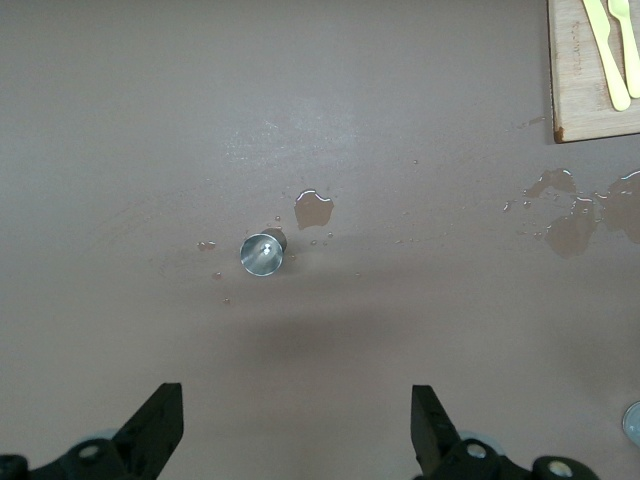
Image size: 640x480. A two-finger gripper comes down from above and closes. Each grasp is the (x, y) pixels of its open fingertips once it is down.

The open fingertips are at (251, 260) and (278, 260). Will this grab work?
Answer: No

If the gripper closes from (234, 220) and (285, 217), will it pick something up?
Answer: No

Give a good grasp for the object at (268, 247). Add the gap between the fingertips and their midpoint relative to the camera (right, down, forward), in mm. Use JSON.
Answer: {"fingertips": [[241, 233], [287, 268]], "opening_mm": 68, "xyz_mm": [-70, 8, 460]}

